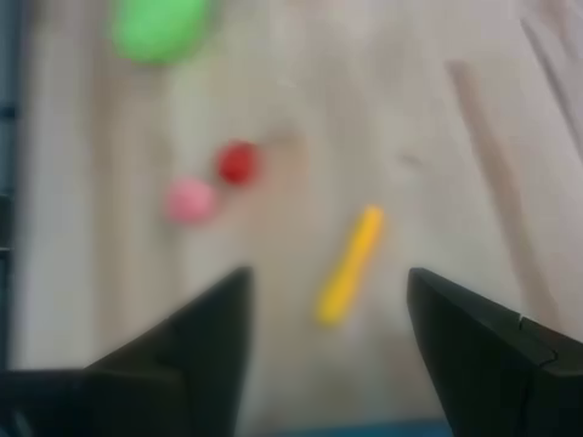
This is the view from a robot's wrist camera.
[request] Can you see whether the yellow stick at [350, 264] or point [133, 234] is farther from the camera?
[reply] point [133, 234]
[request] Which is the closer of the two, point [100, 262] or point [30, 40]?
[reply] point [100, 262]
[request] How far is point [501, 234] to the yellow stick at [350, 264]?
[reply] roughly 7.4 cm
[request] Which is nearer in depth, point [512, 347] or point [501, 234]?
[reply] point [512, 347]
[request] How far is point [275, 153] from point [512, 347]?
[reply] roughly 19.4 cm
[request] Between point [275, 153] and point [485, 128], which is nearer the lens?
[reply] point [485, 128]
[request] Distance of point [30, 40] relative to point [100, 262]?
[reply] roughly 24.4 cm
